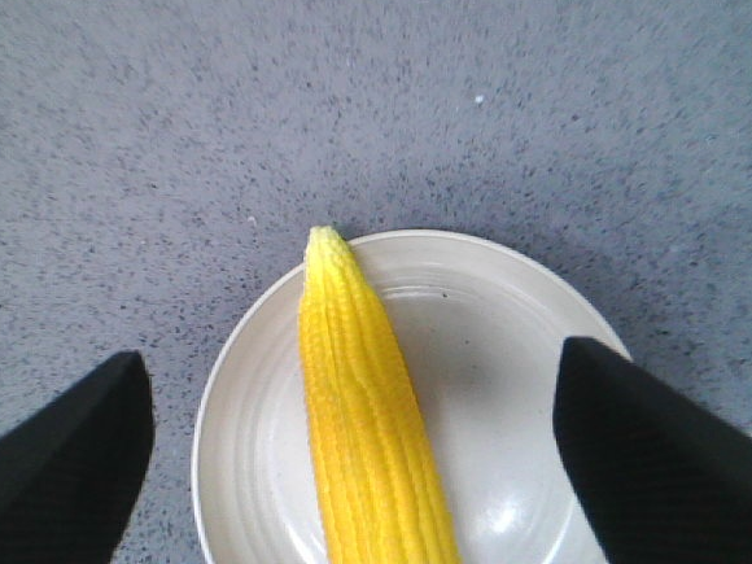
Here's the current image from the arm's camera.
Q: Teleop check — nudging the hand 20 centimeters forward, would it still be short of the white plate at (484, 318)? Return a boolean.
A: false
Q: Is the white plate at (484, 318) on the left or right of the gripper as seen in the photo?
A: right
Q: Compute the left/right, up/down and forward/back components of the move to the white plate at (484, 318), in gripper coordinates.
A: right 6.3 centimeters, down 7.8 centimeters, forward 16.0 centimeters
